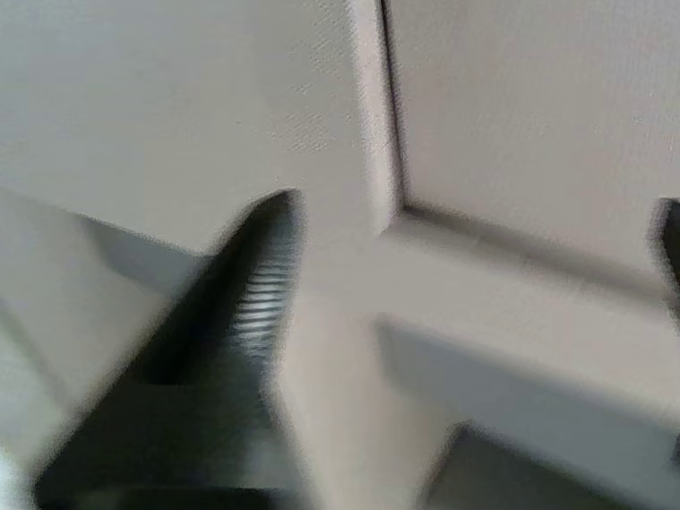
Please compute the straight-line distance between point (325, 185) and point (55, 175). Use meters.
Approximately 0.210 meters.

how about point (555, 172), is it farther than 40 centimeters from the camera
no

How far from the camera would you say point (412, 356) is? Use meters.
0.514 meters.

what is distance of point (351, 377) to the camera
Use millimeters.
480 millimeters, roughly.

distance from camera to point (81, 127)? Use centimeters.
About 32.1 centimeters.

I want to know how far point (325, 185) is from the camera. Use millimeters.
Estimated at 240 millimeters.

